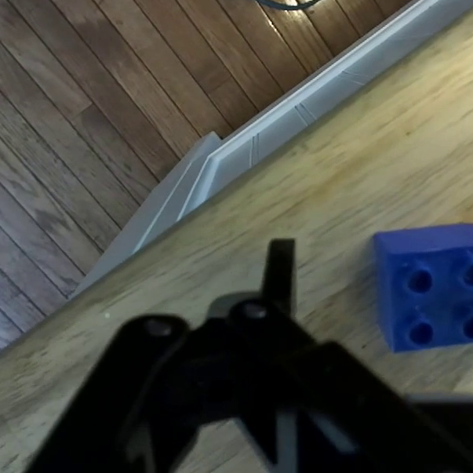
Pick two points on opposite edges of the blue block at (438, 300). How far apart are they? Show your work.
True size ~ 3.5 cm
Edges: (432, 226), (443, 347)
Size in pixels = sqrt((443 - 432)**2 + (347 - 226)**2) = 121 px
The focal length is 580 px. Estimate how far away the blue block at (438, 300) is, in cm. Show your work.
Distance from the camera = focal length * true size / size in pixels = 580 * 3.5 / 121 = 16.8 cm
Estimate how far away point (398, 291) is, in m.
0.158
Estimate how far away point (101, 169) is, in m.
1.065
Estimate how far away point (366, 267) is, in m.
0.179
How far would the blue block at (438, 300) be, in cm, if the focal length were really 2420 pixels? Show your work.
Distance from the camera = focal length * true size / size in pixels = 2420 * 3.5 / 121 = 70.0 cm
